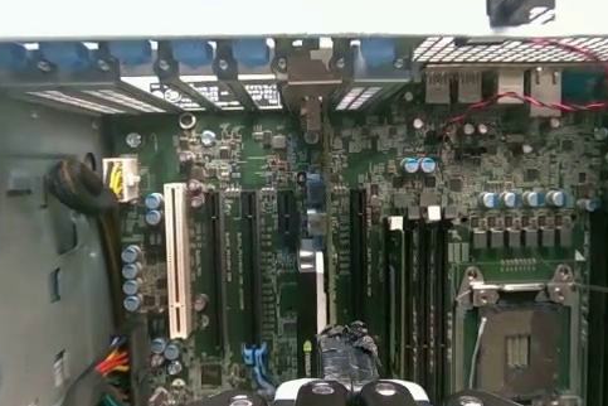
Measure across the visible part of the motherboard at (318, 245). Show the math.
True size ≈ 27.5 cm
Edge pixels: (122, 244), (591, 248)
Size in the image = √((591 - 122)² + (248 - 244)²) = 469 px
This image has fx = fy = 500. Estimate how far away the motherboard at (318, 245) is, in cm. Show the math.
Depth = focal length · true size / size in the image = 500 · 27.5 / 469 = 29.3 cm
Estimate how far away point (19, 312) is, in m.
0.195
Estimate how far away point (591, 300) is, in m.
0.297
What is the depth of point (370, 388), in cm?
11.5
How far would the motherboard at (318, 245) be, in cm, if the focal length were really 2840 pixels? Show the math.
Depth = focal length · true size / size in the image = 2840 · 27.5 / 469 = 166.5 cm
